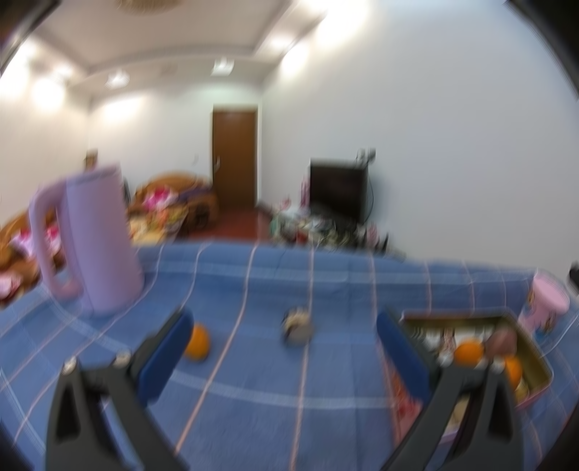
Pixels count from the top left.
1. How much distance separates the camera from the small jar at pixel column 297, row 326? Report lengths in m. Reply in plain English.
0.23m from the camera.
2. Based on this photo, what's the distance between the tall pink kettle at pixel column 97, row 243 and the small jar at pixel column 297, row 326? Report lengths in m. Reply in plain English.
I'd say 0.29m.
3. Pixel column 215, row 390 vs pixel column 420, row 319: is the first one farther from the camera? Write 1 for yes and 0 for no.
0
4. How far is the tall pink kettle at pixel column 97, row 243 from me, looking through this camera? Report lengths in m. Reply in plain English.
0.23m or so.
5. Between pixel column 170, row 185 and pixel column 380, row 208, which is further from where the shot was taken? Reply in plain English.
Pixel column 170, row 185 is the farther one.
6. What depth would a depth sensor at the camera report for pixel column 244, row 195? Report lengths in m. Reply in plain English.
That's 4.31m.
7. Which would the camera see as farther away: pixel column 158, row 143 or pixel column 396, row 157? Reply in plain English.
The farther one is pixel column 158, row 143.
